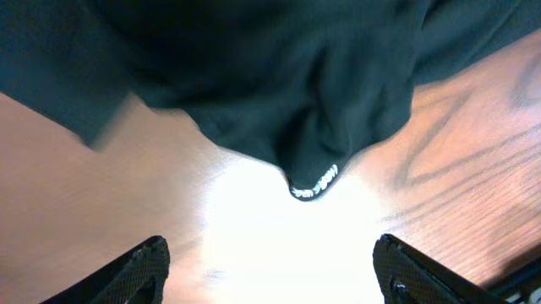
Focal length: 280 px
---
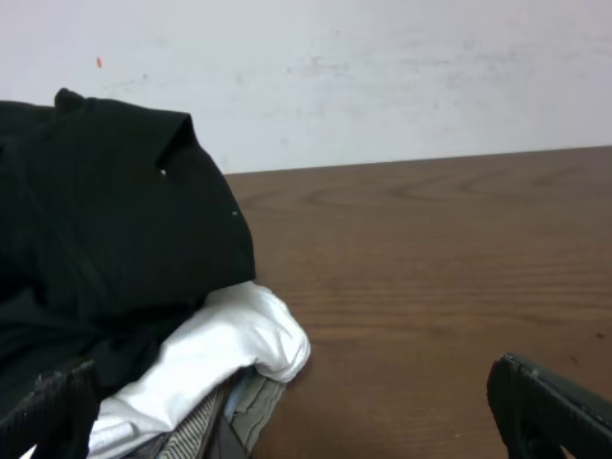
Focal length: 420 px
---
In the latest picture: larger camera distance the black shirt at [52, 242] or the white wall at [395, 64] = white wall
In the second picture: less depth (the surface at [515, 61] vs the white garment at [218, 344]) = white garment at [218, 344]
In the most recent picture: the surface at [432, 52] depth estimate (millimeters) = 558
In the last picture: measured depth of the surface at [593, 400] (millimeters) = 70
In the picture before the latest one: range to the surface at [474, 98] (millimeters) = 256
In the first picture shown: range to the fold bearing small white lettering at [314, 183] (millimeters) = 245
